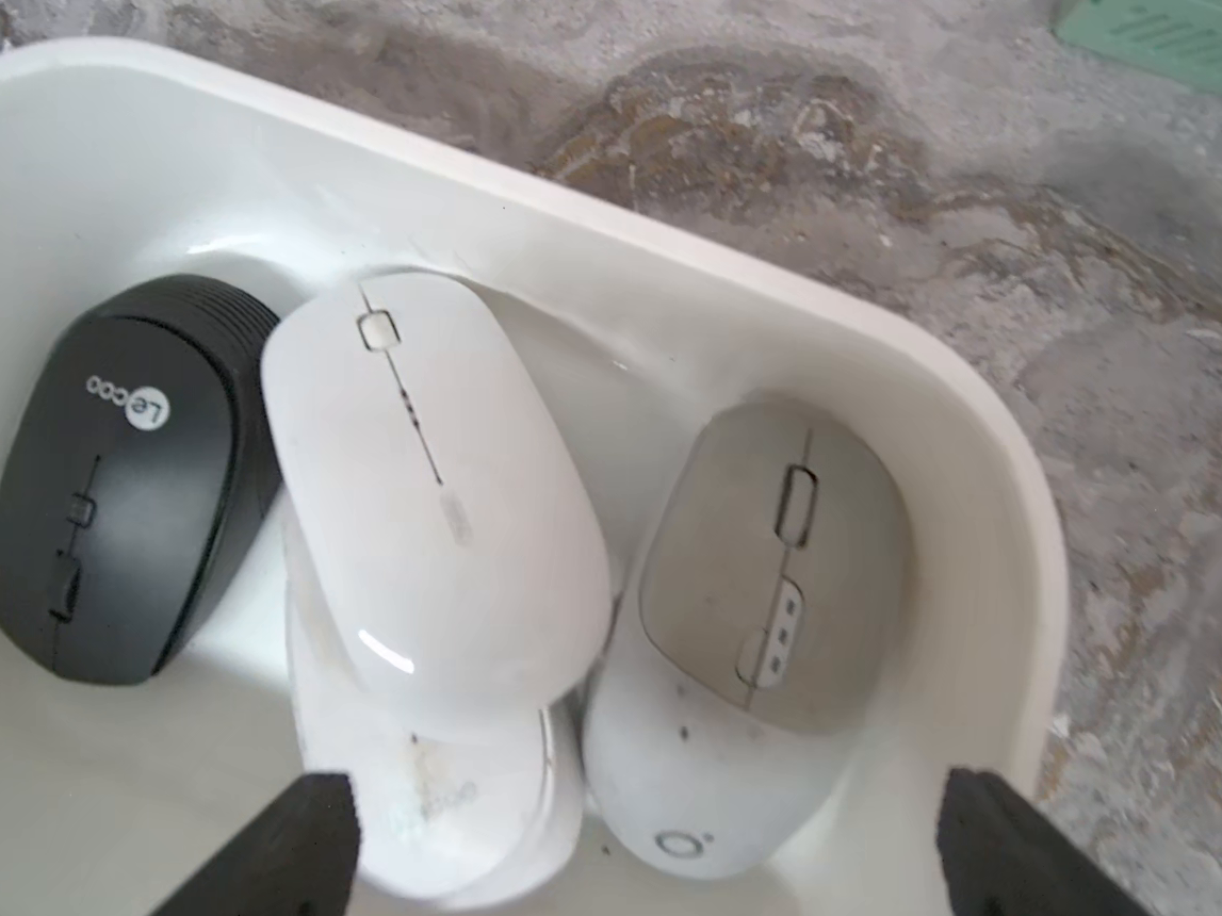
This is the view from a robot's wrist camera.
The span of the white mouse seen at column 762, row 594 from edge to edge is six centimetres.
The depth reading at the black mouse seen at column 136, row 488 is seventeen centimetres.
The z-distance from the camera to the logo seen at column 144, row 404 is seventeen centimetres.
